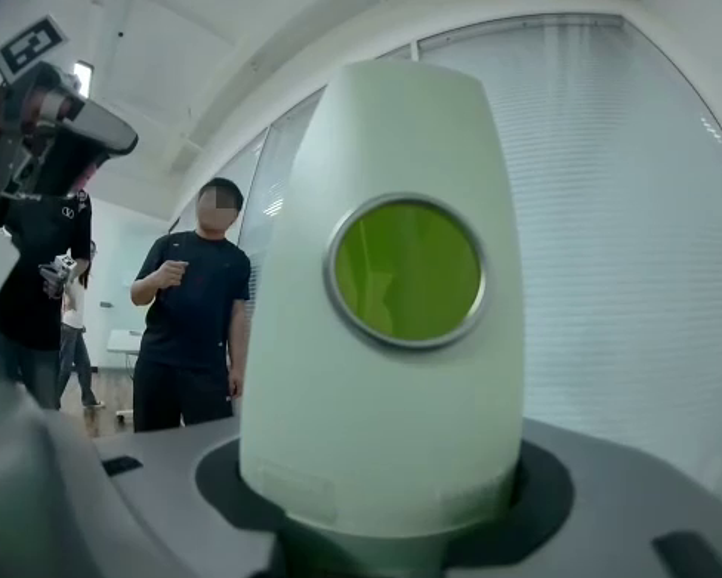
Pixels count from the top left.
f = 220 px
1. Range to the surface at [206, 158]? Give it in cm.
Close to 248.2 cm.
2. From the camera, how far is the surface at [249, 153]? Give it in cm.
The surface at [249, 153] sits about 151.5 cm away.
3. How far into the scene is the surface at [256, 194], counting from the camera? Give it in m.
Its depth is about 1.246 m.
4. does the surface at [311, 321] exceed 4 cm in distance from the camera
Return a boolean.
True
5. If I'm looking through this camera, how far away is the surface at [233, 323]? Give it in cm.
It's roughly 97.0 cm from the lens.
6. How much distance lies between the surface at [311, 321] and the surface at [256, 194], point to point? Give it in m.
Roughly 1.464 m.
